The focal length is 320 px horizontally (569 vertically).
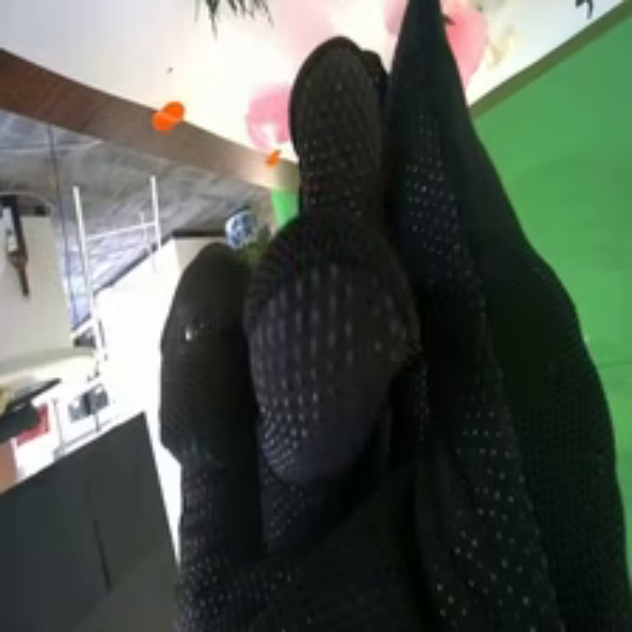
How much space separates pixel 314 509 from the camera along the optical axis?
6.5cm

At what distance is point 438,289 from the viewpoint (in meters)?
0.067

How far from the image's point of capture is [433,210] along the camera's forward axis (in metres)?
0.068

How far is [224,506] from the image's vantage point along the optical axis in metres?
0.073

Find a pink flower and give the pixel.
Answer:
(272,117)

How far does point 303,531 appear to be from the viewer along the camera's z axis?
65mm
